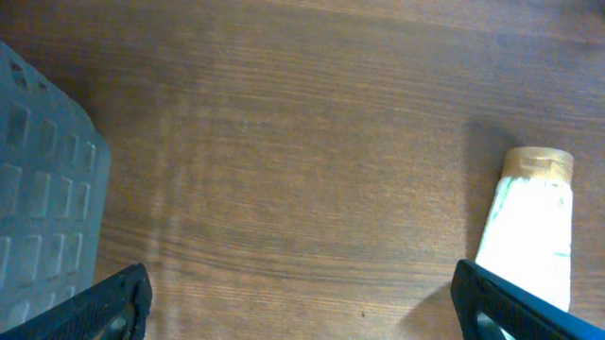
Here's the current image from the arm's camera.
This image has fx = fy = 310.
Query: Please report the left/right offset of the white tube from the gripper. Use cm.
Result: Around 18.3 cm to the right.
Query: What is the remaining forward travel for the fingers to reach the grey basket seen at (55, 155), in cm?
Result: About 11.3 cm, forward only.
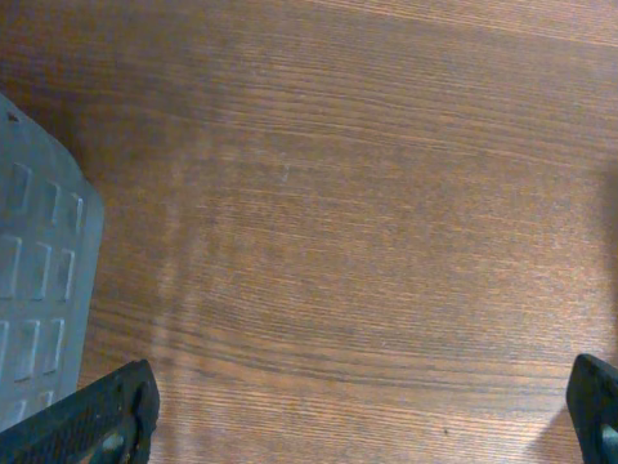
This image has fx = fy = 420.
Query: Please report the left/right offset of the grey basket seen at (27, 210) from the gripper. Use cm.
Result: Around 16.3 cm to the left.
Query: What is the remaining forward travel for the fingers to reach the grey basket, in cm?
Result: About 11.3 cm, forward only.
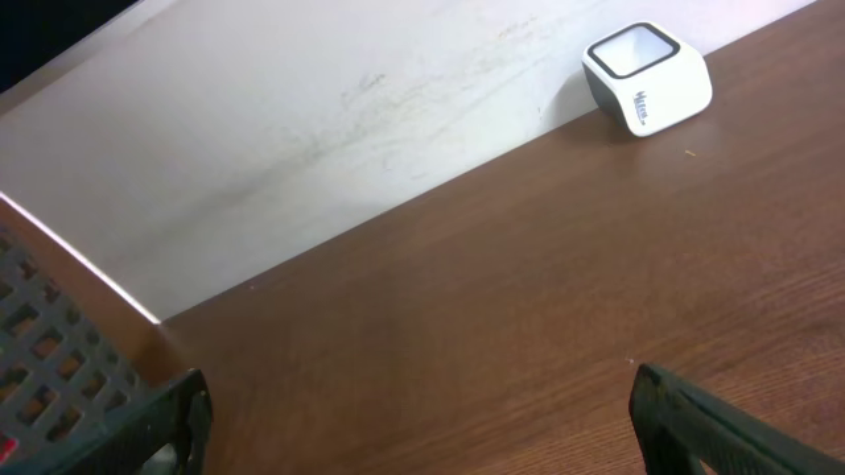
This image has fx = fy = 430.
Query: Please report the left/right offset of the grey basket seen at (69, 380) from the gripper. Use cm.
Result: Around 28.2 cm to the left.
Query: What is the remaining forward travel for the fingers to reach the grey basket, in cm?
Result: About 18.2 cm, forward only.
